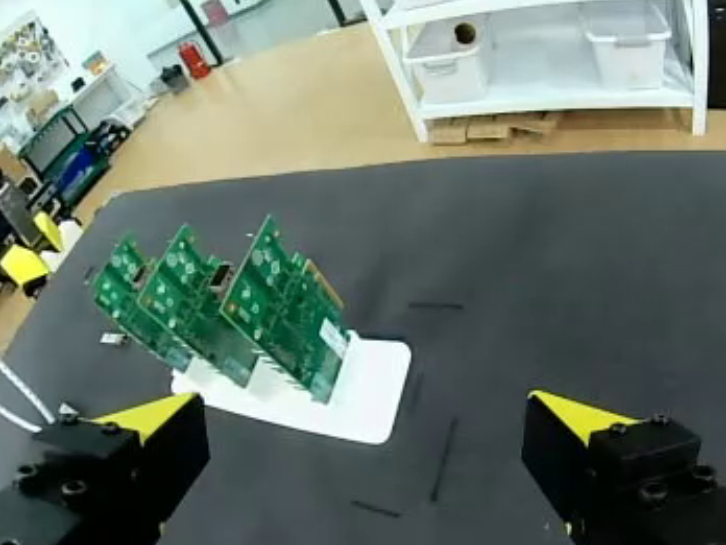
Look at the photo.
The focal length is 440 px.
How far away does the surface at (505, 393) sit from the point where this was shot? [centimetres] 27.0
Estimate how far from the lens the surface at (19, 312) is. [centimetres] 220.3
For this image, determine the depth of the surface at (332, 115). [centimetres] 223.4
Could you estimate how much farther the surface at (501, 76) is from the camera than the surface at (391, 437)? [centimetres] 125.9
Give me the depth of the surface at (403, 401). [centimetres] 29.8
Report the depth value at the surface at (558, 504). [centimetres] 8.6
